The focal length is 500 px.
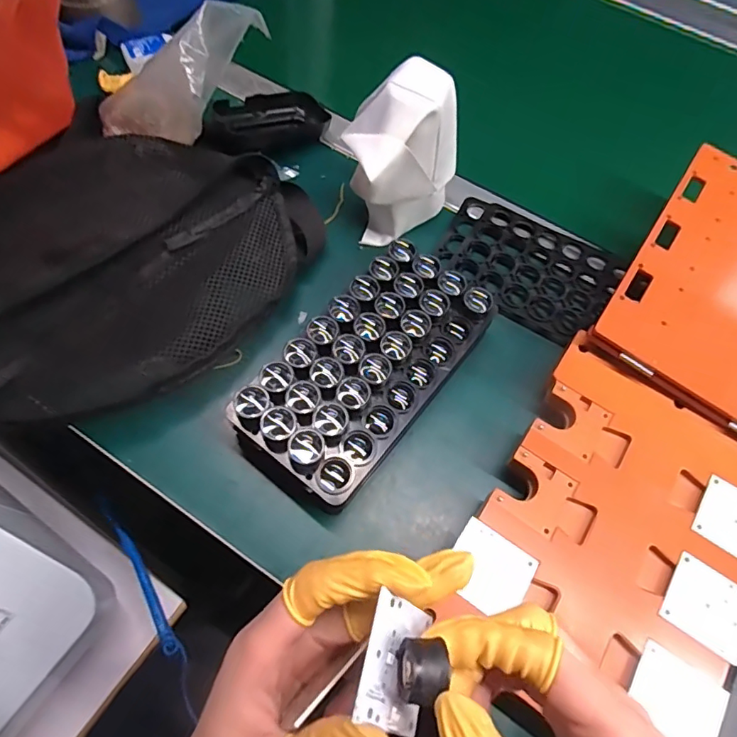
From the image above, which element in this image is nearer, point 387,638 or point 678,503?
point 387,638

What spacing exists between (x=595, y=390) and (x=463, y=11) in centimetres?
70.2

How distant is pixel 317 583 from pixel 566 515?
195 millimetres

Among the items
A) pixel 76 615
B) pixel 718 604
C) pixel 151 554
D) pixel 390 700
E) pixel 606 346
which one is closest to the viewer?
pixel 390 700

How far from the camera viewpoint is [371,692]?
0.177 meters

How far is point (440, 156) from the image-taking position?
40.3 cm

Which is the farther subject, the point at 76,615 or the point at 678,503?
the point at 76,615

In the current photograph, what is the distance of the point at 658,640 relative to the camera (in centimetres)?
29.1

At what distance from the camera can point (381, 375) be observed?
0.342 meters

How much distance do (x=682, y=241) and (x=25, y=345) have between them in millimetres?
503

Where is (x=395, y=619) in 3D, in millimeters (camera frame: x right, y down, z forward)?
(11, 97, 195)

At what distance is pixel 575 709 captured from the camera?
175mm

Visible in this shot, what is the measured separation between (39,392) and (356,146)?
29.5 cm

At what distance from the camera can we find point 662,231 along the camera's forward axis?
397 millimetres

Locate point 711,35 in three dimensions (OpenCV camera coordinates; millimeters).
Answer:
(441, -428, 646)

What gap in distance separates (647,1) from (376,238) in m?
0.568

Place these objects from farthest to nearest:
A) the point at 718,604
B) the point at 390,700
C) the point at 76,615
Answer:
the point at 76,615 → the point at 718,604 → the point at 390,700

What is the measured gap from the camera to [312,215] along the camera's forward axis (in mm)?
432

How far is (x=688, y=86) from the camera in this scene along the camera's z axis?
693 mm

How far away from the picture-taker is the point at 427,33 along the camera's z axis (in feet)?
2.668

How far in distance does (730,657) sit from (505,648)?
0.647 feet

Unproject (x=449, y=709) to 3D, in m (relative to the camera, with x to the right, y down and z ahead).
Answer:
(0.027, 0.115, 0.169)

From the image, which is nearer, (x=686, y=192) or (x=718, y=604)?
(x=718, y=604)
